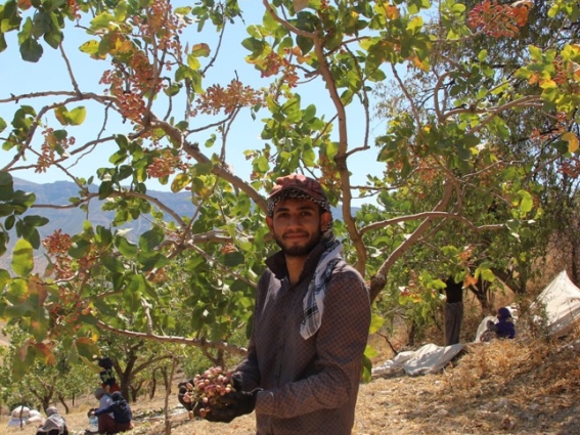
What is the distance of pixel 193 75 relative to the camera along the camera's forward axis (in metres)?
2.88

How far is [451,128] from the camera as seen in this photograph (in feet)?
10.5

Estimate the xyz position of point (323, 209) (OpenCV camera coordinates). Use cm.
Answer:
(10, -3, 211)

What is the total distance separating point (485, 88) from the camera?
403 cm

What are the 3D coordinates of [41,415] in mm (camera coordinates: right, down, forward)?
(-9540, 7578, 25692)

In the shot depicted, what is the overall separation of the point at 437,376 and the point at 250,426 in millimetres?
2472

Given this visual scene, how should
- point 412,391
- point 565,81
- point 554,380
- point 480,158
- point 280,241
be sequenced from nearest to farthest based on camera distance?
1. point 280,241
2. point 565,81
3. point 480,158
4. point 554,380
5. point 412,391

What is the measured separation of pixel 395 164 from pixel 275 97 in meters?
0.77

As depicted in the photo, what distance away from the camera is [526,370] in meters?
7.44

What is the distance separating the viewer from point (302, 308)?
78.1 inches

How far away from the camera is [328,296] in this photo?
184 centimetres

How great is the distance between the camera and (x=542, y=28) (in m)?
6.94

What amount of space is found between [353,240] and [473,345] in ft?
23.5

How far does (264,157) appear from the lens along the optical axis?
3.67m

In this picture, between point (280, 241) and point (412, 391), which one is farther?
point (412, 391)

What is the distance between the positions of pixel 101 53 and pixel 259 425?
4.52 feet

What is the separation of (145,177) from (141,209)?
582mm

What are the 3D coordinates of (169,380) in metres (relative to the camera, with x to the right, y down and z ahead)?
(-1.54, 2.07, 8.60)

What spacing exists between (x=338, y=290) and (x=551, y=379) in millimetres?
5609

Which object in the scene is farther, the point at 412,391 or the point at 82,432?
the point at 82,432

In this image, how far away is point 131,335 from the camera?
2595mm

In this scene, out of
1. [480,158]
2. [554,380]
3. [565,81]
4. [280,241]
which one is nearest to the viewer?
[280,241]

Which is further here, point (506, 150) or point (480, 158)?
point (506, 150)
